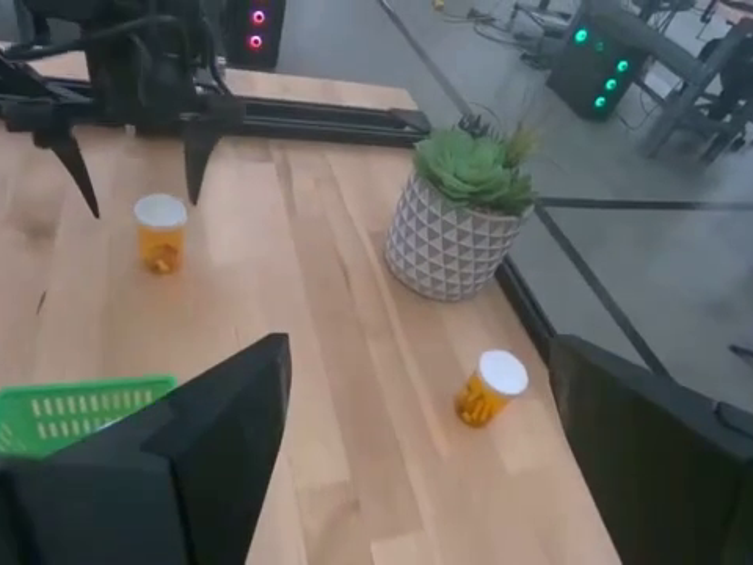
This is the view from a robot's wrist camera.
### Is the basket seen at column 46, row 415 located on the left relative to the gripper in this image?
yep

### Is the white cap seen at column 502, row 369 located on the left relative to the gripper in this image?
nope

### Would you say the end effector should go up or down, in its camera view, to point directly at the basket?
down

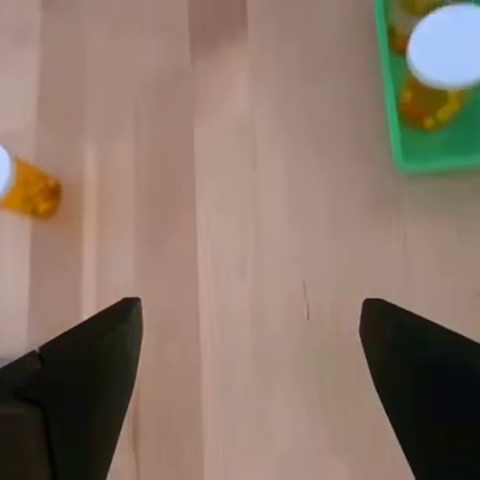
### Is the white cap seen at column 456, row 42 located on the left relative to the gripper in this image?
nope

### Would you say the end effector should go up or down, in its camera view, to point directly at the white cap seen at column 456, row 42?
up

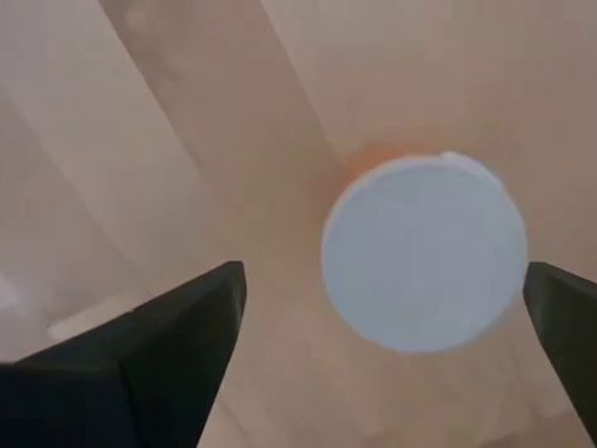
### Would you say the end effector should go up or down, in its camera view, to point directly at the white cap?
up

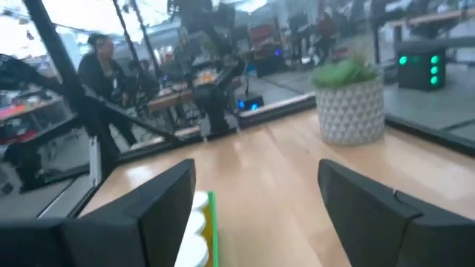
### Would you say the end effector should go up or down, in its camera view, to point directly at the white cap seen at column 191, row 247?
down

